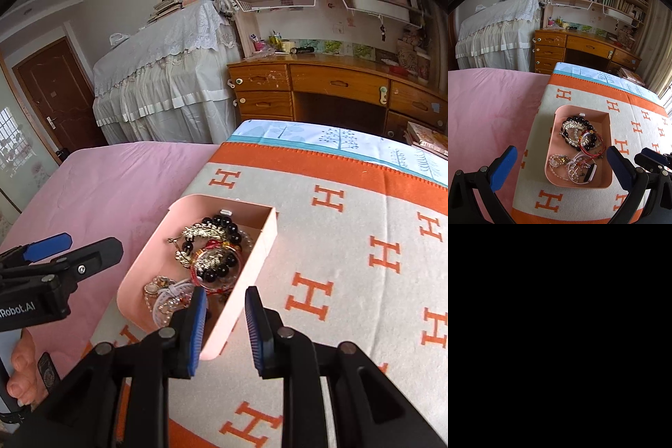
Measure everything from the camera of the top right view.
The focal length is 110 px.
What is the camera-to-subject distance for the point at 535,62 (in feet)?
3.824

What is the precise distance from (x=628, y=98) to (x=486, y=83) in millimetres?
775

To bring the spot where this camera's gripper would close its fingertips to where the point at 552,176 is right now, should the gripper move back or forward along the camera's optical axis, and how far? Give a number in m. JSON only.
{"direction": "forward", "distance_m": 0.056}

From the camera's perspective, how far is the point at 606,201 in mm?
154

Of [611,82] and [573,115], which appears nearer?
[573,115]

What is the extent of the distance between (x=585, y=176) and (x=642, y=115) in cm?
33.3

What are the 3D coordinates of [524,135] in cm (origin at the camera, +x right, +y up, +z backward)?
(-13.2, -8.8, -37.3)

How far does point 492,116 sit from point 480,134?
102 millimetres

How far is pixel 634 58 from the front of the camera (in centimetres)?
82.4

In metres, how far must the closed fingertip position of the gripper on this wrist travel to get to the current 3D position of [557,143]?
0.110

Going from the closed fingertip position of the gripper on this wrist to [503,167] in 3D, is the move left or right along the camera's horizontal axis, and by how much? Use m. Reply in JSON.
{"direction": "left", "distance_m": 0.050}

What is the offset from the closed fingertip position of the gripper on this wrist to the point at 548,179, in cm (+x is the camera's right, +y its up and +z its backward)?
(-2.0, -6.8, -1.7)

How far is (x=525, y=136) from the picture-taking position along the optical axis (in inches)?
14.61

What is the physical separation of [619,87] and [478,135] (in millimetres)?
646

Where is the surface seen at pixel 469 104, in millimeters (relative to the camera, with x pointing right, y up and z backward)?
(-494, 48, -425)

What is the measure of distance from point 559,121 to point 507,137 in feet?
0.750

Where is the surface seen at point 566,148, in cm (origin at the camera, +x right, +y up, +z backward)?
(1.4, -8.1, -22.8)

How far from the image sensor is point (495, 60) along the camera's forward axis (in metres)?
1.044

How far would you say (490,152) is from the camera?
0.308 metres

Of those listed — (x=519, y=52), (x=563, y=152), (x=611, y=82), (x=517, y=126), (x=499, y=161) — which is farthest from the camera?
(x=519, y=52)

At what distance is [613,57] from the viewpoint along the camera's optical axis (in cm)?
90.2

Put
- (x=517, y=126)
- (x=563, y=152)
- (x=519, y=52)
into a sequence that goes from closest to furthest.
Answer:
1. (x=563, y=152)
2. (x=517, y=126)
3. (x=519, y=52)

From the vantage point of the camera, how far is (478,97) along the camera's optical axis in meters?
0.459

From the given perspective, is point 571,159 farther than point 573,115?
No

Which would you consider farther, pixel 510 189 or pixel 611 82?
pixel 611 82

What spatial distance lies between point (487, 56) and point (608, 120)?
1.475 meters

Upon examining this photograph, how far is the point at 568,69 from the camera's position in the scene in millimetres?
449
